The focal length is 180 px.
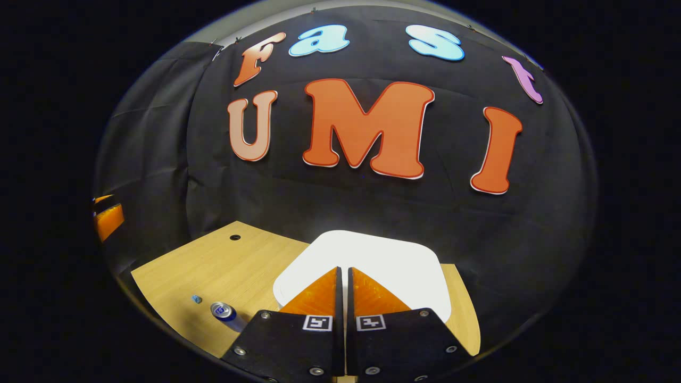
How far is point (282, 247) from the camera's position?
0.625 m

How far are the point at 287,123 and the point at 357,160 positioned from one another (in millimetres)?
253

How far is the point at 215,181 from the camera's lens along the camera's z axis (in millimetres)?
622

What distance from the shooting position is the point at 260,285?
431 mm

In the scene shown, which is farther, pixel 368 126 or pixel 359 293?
pixel 368 126

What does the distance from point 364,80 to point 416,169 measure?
31.2cm

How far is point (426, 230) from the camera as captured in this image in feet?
1.615

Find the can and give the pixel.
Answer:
(225, 312)

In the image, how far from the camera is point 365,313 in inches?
2.83

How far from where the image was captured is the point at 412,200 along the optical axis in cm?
47.1

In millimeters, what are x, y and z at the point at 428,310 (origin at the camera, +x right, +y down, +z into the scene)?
(45, 68, 61)

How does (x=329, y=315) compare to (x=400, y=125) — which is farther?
(x=400, y=125)

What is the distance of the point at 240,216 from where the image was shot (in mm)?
700

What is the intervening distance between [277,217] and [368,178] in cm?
39.2

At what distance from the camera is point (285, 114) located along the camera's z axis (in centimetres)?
44.5

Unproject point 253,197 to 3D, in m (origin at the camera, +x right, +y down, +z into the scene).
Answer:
(-0.359, 0.008, 0.625)

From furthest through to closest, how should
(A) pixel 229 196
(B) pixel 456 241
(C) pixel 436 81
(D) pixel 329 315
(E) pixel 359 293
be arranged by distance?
(A) pixel 229 196
(B) pixel 456 241
(C) pixel 436 81
(E) pixel 359 293
(D) pixel 329 315

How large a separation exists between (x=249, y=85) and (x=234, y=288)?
0.802 metres
